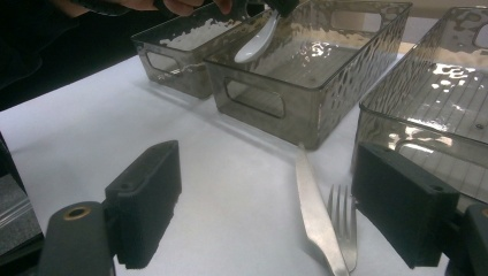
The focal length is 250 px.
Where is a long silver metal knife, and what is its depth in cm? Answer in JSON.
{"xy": [319, 228], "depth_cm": 18.8}
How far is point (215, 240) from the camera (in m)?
0.205
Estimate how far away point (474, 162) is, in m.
0.152
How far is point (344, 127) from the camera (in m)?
0.286
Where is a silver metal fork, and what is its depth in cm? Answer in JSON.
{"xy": [341, 212], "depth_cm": 21.0}
